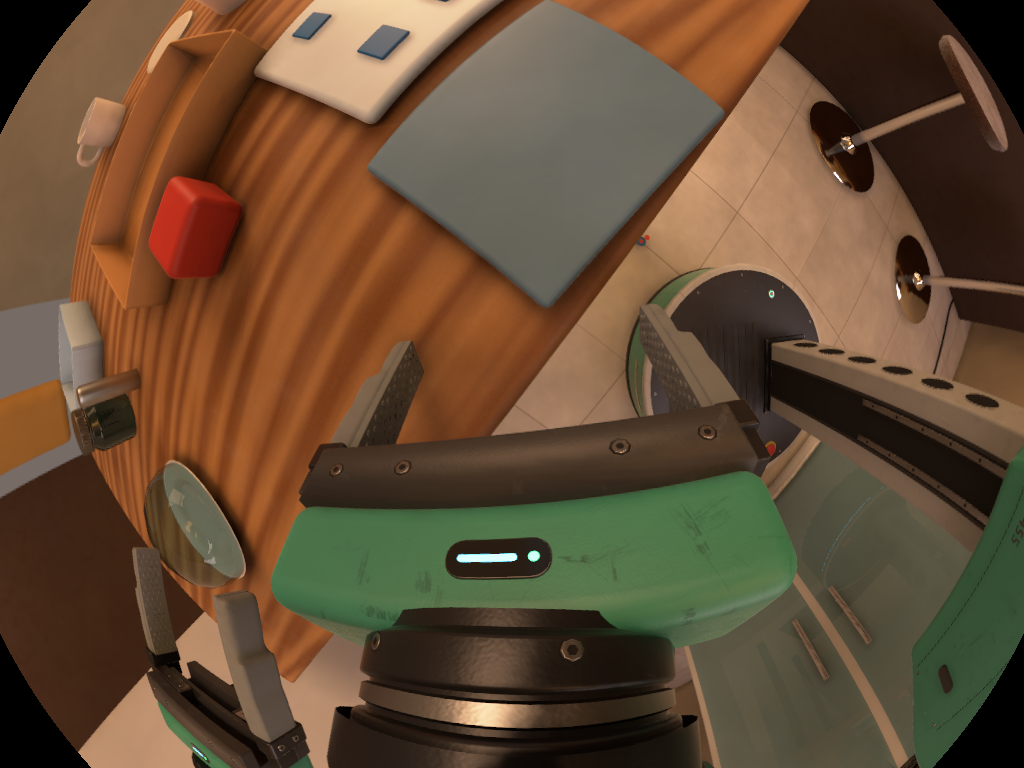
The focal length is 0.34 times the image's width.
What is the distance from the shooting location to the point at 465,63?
12.9 centimetres

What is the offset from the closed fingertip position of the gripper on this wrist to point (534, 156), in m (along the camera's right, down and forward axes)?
(0.004, -0.089, -0.022)

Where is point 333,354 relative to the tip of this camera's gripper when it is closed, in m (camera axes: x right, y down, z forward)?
(-0.113, 0.004, 0.022)

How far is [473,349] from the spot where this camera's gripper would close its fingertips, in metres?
0.029

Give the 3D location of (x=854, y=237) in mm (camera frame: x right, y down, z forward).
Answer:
(1345, -575, 773)

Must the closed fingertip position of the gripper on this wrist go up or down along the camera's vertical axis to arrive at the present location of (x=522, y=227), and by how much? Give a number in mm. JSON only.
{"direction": "up", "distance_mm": 52}

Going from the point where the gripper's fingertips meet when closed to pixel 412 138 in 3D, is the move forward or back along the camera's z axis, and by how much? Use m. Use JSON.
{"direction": "back", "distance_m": 0.020}

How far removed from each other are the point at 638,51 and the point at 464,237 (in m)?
0.151

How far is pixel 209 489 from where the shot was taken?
0.238 m

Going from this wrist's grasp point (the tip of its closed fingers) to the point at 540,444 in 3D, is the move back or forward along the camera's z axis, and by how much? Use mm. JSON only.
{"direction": "back", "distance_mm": 87}

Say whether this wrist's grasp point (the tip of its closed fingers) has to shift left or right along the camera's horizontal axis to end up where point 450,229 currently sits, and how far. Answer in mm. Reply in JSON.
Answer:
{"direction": "left", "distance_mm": 37}

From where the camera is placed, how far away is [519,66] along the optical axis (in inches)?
5.02

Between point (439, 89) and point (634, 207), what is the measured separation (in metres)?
0.123

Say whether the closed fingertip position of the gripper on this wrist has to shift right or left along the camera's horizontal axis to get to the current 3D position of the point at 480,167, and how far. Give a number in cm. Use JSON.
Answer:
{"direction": "left", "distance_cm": 2.2}

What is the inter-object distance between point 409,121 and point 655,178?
13.2 cm

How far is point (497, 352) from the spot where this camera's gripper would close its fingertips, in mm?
19

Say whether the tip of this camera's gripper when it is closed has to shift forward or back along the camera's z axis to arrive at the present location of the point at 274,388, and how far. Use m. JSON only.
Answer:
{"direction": "forward", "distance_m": 0.034}

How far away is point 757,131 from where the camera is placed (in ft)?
2.466

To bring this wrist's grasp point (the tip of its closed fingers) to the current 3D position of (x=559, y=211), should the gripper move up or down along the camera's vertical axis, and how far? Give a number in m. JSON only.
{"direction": "up", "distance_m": 0.060}

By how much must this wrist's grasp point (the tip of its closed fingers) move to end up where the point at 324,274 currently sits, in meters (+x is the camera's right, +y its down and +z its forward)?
(-0.117, -0.043, 0.011)
